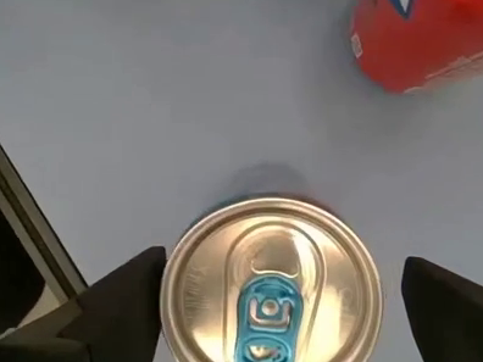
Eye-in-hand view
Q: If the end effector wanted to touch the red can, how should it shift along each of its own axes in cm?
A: Move 4.7cm right, 6.4cm up and 4.1cm forward.
